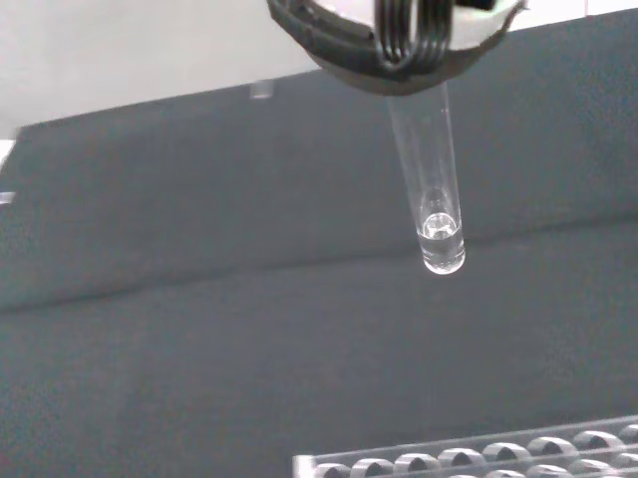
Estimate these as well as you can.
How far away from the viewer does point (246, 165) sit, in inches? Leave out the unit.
26.7
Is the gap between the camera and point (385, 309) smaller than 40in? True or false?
True
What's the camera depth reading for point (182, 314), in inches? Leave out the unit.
21.4
